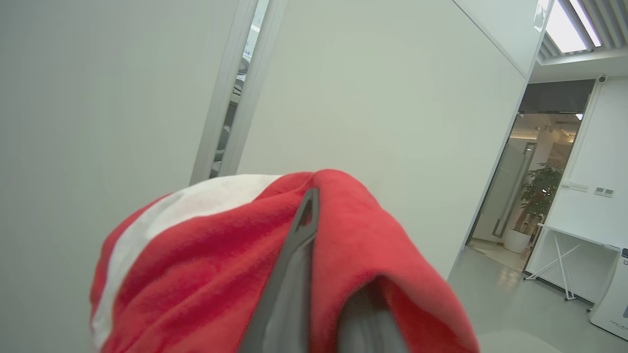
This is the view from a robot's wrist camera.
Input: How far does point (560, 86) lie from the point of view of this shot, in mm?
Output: Roughly 3044 millimeters
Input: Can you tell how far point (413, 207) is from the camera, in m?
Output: Roughly 0.746 meters
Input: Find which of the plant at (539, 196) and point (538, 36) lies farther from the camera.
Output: The plant at (539, 196)
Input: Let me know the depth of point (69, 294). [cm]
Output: Roughly 42.2 centimeters
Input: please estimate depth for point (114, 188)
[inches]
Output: Roughly 16.6 inches
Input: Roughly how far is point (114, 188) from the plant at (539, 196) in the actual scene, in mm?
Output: Roughly 4910 millimeters
